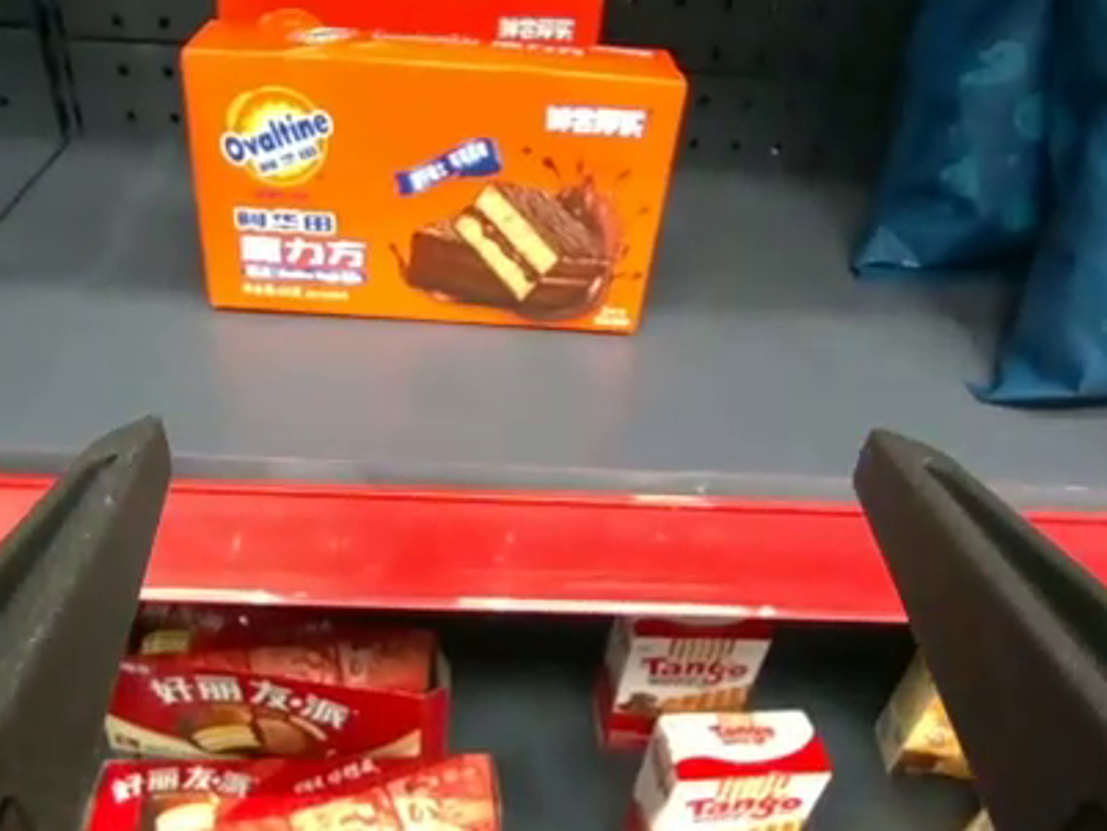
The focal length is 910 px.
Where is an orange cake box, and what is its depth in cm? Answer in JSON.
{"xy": [433, 171], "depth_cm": 33.6}
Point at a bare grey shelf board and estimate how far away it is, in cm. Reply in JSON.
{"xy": [786, 356], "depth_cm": 36.3}
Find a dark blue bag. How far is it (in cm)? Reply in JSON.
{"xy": [959, 191], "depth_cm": 41.4}
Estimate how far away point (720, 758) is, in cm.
51.7
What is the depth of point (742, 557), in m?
0.308
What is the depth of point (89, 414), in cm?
30.2
